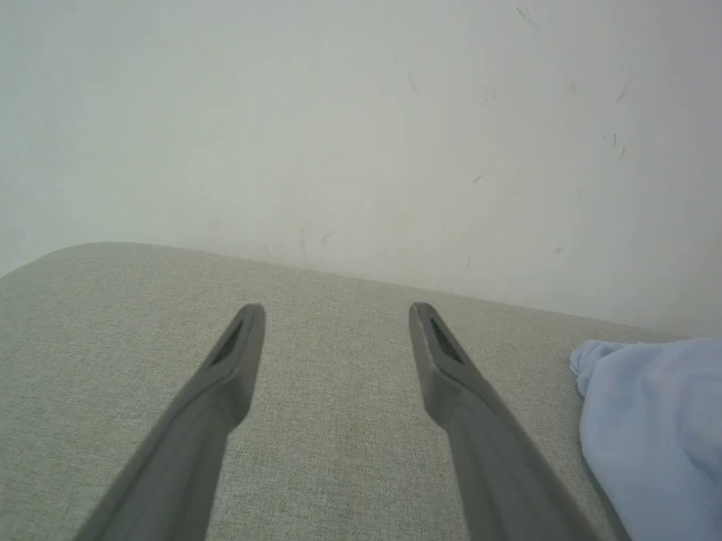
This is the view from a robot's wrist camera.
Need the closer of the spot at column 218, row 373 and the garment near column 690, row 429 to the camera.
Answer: The spot at column 218, row 373.
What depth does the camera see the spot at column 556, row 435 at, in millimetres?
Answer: 261 millimetres.
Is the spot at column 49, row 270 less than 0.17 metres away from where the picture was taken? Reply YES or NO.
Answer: NO.
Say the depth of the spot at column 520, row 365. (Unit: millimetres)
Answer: 330 millimetres.
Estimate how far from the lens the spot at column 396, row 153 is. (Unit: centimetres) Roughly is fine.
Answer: 52 centimetres.
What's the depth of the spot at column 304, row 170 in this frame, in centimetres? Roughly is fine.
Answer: 54 centimetres.
